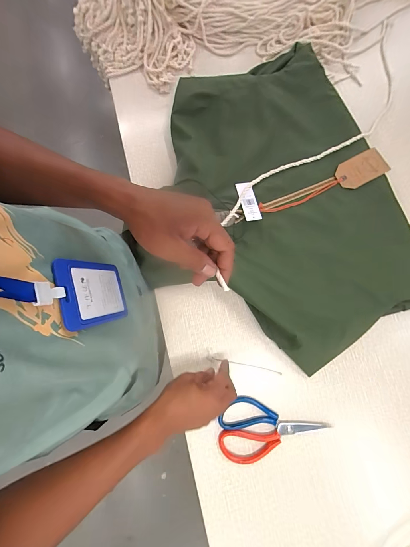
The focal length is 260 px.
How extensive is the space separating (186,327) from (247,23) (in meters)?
0.70

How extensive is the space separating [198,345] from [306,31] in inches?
29.70

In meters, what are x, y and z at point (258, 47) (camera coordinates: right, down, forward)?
(0.128, -0.536, 0.611)

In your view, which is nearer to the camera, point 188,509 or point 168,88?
point 168,88

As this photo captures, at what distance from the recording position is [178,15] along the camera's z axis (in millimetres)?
591

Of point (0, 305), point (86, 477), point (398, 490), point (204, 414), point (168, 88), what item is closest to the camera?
point (0, 305)

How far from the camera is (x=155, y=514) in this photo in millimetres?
1071

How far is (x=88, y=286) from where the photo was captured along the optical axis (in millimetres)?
271

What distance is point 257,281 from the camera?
0.48 meters

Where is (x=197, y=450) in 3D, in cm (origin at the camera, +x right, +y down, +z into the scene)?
(-1.2, 30.6, 44.5)

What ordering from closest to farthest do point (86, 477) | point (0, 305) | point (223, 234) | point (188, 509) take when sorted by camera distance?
point (0, 305) < point (223, 234) < point (86, 477) < point (188, 509)

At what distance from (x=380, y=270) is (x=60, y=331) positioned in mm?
522

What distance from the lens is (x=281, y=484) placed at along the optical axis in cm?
44.1

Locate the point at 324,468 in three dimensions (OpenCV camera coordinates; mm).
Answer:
(206, 338, 446)

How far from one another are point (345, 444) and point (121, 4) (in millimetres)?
980

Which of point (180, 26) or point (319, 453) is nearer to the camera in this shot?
point (319, 453)

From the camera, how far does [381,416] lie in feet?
1.51

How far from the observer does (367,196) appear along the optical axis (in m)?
0.51

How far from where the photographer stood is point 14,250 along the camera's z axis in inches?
7.67

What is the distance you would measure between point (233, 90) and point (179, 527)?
150.5 cm

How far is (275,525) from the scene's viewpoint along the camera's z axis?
42.9 centimetres

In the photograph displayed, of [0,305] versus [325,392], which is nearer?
[0,305]

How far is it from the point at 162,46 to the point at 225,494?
3.014ft
